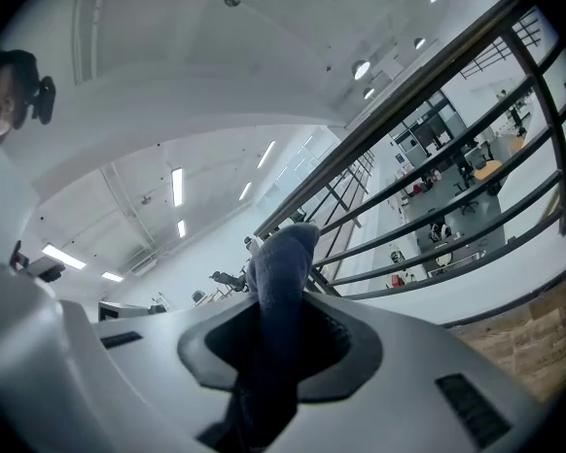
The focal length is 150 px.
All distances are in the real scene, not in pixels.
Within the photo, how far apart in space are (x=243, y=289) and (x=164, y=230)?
3984mm

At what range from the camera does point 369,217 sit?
81.88 inches

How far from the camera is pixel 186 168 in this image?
354.9 centimetres

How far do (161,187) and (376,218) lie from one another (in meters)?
5.029

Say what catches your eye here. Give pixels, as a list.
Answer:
- dark blue cloth [279, 257]

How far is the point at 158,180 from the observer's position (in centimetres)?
304.8

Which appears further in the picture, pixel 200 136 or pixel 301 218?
pixel 301 218

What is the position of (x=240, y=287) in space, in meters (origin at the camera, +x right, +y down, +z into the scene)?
(-1.119, 1.633, 3.699)

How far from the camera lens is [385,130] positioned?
391mm

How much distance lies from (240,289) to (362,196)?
144.30 inches

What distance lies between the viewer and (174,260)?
5416 millimetres

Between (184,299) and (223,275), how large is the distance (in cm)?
330.0

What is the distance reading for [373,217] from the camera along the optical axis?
6.437ft

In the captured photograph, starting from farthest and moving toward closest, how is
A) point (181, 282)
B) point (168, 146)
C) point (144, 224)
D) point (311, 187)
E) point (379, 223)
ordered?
point (181, 282) > point (144, 224) > point (168, 146) > point (379, 223) > point (311, 187)

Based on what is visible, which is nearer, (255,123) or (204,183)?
(255,123)

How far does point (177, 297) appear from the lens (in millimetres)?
4793

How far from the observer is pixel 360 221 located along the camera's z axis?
7.240 ft

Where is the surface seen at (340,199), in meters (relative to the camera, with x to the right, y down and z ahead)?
(0.825, -0.376, 2.000)
